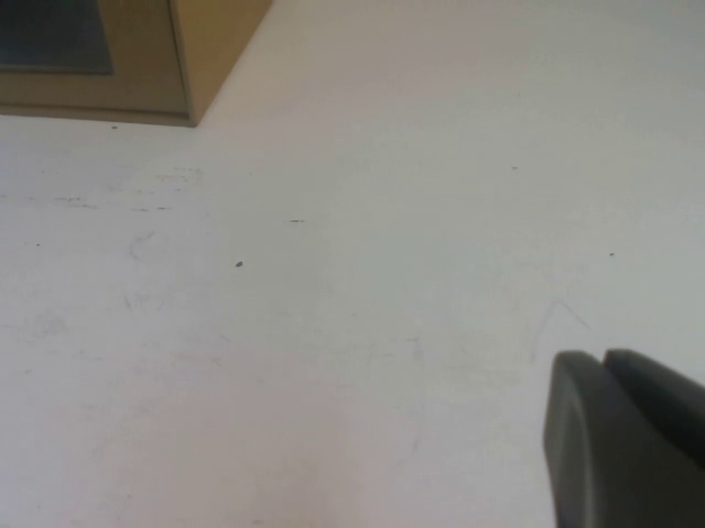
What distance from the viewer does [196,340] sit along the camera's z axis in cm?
30.6

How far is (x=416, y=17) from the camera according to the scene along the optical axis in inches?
24.20

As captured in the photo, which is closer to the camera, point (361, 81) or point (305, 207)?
point (305, 207)

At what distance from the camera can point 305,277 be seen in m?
0.339

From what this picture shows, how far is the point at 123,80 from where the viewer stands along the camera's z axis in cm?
44.0

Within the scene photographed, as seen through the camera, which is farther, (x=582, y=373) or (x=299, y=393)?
(x=299, y=393)

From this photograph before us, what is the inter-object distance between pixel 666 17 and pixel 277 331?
0.501 meters

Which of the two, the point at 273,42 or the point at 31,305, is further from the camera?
the point at 273,42

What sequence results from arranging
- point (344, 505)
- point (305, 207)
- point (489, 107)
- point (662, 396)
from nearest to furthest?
point (662, 396) → point (344, 505) → point (305, 207) → point (489, 107)

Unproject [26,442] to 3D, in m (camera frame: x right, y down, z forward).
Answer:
(-0.125, 0.068, 0.266)

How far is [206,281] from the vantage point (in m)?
0.339

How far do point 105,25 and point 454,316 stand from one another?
0.933ft

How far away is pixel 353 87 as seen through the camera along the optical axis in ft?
1.664

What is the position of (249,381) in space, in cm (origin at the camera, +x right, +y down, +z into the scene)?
(-4.1, 4.7, 28.7)

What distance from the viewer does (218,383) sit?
28.7 cm

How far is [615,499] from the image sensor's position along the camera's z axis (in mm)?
69

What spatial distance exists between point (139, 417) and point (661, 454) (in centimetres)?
23.2

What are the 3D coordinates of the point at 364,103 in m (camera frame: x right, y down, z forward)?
(0.015, -0.122, 0.486)

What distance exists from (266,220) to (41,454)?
170 mm

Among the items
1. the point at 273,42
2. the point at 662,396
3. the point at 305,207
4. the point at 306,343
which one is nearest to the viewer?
the point at 662,396

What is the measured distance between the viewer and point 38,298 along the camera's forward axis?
33.1cm

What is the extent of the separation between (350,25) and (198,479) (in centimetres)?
46.8

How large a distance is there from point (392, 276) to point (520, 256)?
0.225 feet
